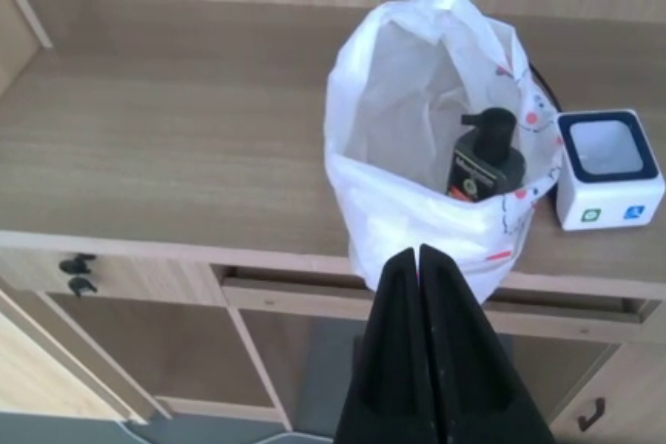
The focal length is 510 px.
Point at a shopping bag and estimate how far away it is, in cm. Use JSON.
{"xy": [380, 195], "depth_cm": 44.1}
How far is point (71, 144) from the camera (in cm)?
60.0
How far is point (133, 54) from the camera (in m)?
0.71
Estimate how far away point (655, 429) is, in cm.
88.1
